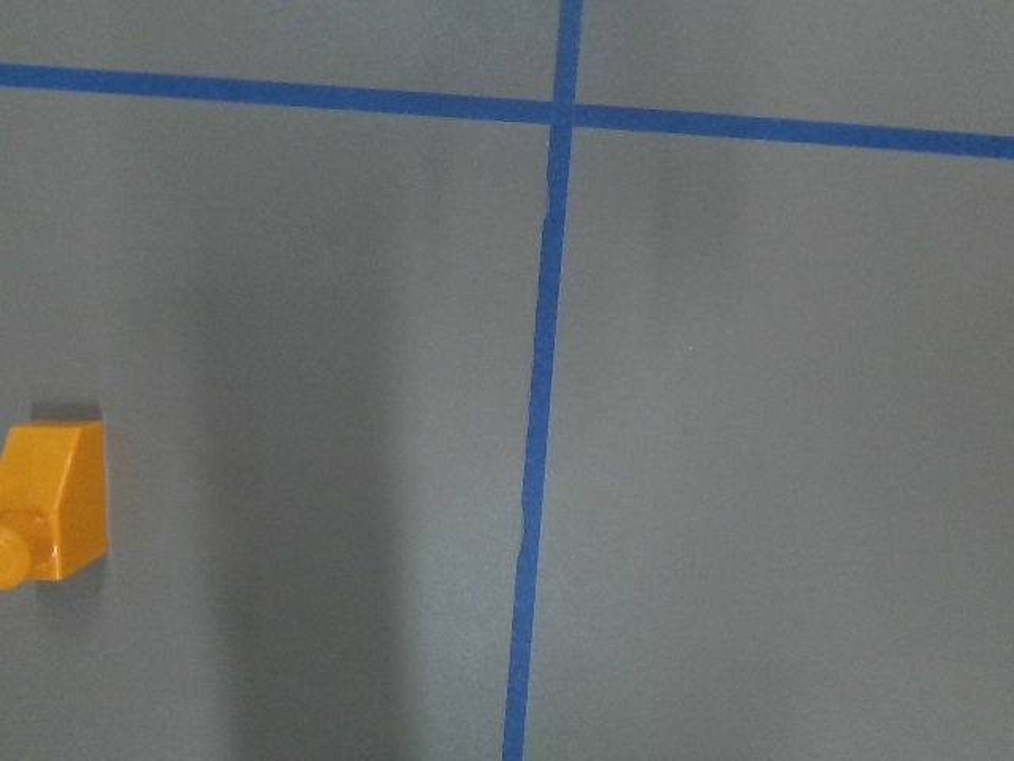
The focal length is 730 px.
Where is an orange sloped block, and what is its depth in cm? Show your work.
Location: (51, 501)
Endpoints: (53, 422), (53, 581)
Apparent span = 581 - 422 = 159 px
Real span ≈ 6.8 cm
Depth = focal length * real span / apparent span = 730 * 6.8 / 159 = 31.2 cm
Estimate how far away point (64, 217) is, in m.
0.33
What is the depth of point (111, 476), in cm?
34.4
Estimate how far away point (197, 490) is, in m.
0.34
